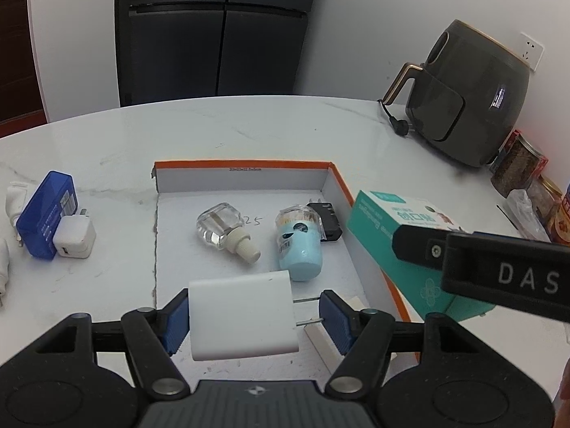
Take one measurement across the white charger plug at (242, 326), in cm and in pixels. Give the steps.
Physical size ≈ 3.7 cm
Endpoints: (237, 277), (246, 358)
Apparent size = √((246 - 237)² + (358 - 277)²) = 81 px
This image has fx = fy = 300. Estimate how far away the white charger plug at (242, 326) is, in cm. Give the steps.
Depth = focal length × physical size / apparent size = 300 × 3.7 / 81 = 13.7 cm
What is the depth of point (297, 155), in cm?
47.0
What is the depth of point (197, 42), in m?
1.090
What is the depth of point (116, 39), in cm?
94.0
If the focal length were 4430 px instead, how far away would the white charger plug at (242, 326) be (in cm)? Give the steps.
Depth = focal length × physical size / apparent size = 4430 × 3.7 / 81 = 202.4 cm
